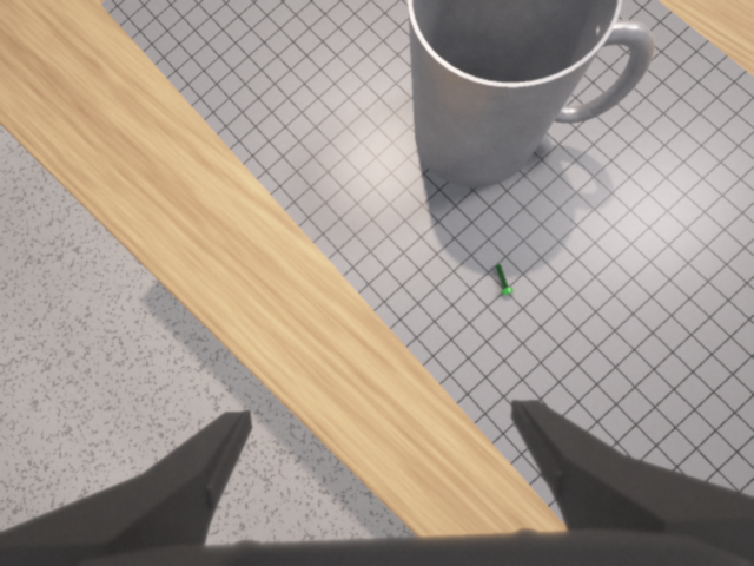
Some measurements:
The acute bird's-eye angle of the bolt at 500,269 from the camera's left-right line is 73°.
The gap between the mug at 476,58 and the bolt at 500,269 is 0.05 m.
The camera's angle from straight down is 10°.
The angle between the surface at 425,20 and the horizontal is 89°.
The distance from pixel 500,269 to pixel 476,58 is 0.14 m.
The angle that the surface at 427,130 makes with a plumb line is 1°.
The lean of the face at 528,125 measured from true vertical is 1°.
